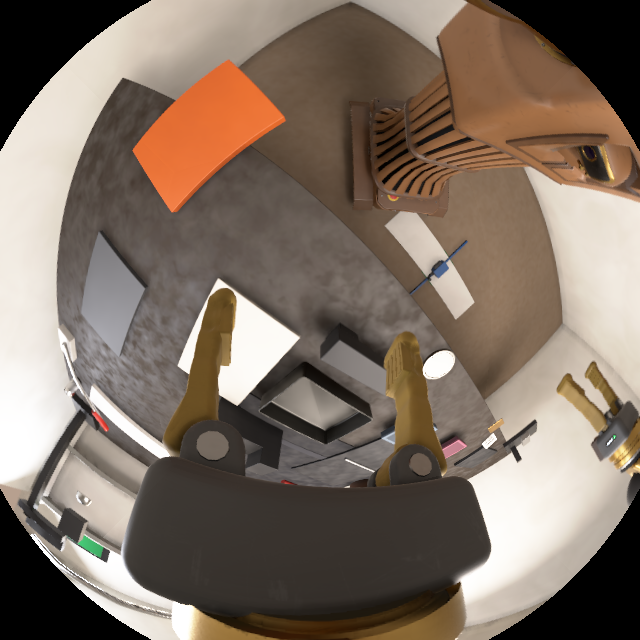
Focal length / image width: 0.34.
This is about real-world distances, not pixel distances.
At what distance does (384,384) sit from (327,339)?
15.1cm

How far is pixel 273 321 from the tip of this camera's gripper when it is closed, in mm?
294

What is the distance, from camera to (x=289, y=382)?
46.1 cm

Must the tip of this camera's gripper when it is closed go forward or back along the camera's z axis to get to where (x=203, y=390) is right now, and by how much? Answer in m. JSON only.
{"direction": "back", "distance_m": 0.072}

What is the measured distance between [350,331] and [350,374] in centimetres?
8.6

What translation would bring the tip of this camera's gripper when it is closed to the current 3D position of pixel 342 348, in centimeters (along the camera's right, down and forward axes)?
(4.1, 4.4, 23.8)

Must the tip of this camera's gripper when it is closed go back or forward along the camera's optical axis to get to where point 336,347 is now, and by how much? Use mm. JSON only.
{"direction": "forward", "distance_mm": 237}

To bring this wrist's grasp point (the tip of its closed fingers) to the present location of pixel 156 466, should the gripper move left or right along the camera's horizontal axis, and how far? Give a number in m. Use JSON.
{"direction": "left", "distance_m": 0.031}

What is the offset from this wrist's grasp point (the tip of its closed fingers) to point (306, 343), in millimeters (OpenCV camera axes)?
(-27, 44, 325)

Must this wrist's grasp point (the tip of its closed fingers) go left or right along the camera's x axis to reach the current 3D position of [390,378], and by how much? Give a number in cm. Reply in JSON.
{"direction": "right", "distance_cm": 4.2}

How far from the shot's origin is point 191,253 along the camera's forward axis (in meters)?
0.363

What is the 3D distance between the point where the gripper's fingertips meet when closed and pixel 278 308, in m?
0.297

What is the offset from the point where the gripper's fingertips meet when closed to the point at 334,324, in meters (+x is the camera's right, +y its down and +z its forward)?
(0.031, 0.004, 0.302)

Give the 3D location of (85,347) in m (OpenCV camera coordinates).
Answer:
(-0.936, 0.110, 0.499)

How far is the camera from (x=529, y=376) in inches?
54.36

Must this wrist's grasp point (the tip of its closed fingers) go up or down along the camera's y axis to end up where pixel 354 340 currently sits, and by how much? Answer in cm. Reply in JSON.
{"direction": "down", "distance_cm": 3.3}

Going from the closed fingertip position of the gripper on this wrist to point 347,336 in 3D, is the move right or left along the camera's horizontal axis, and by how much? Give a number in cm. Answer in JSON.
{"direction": "right", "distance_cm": 5.3}

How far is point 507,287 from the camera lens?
1120 mm

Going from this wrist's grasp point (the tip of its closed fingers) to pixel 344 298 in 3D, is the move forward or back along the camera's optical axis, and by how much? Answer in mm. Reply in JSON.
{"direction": "forward", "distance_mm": 274}

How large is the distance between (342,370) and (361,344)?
0.204 feet
